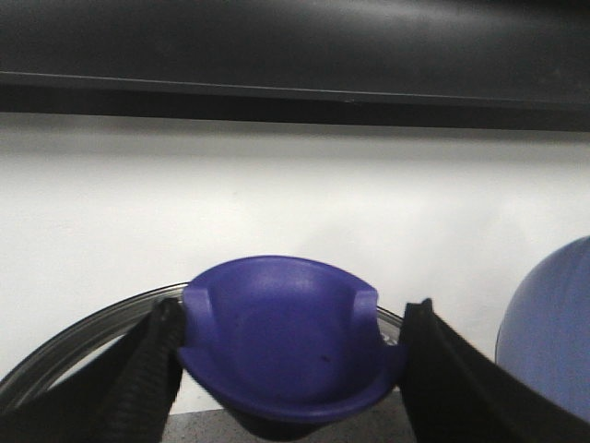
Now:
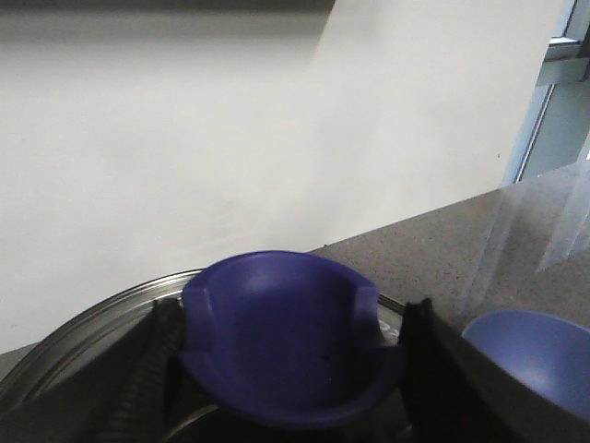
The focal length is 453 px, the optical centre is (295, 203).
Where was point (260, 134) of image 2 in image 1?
[528, 250]
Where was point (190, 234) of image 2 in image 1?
hidden
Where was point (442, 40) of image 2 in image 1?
out of view
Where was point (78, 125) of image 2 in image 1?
[389, 227]
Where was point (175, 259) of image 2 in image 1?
hidden
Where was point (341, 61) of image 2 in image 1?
out of view
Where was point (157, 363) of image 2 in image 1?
on the gripper
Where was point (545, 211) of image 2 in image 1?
out of view
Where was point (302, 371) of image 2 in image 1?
moved
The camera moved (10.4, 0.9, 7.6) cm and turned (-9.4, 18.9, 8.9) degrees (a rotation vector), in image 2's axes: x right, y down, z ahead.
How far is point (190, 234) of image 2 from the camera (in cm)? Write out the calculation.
In image 1: hidden, so can't triangulate
Estimated depth ≈ 44.1 cm
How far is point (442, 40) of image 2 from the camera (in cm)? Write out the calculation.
In image 1: out of view, so can't triangulate
Estimated depth ≈ 51.4 cm
